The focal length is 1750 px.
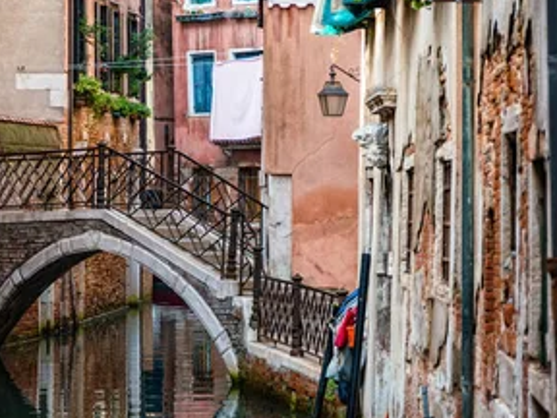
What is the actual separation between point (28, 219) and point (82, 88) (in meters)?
5.61

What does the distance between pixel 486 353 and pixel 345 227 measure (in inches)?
498

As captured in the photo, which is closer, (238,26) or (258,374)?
(258,374)

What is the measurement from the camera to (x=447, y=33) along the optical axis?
11.5 m

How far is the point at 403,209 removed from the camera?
47.4 feet

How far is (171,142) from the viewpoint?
42504 millimetres

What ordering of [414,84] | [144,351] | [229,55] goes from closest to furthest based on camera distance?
[414,84] < [144,351] < [229,55]

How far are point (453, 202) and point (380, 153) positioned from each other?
526 cm

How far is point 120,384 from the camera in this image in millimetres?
23512

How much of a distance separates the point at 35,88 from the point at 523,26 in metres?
22.2

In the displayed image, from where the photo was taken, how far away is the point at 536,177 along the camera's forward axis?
794cm

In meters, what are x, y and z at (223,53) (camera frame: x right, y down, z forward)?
(-1.31, -3.72, 41.62)

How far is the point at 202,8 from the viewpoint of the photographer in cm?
4185

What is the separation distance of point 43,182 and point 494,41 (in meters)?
17.8

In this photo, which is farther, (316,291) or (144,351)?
(144,351)

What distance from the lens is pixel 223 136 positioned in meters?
39.5

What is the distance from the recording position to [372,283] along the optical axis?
16811 mm

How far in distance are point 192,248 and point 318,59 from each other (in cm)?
329

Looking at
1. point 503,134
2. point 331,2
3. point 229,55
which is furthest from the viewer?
point 229,55

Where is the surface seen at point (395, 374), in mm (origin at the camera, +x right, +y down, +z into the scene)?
(953, 1348, 14327)

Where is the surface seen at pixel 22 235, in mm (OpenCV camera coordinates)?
(-3717, 380, 25255)

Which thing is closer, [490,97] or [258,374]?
[490,97]

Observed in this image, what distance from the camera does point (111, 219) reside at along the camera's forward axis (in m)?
24.6
